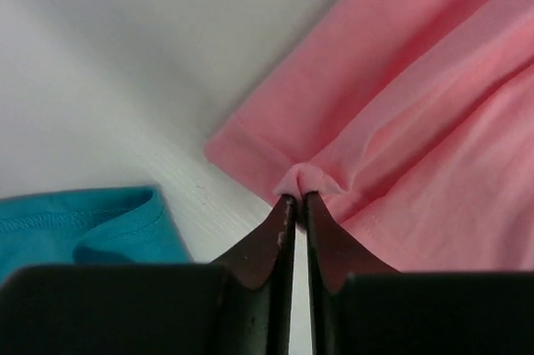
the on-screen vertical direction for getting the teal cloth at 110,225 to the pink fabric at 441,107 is up
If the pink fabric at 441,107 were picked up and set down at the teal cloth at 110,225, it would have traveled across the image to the left.
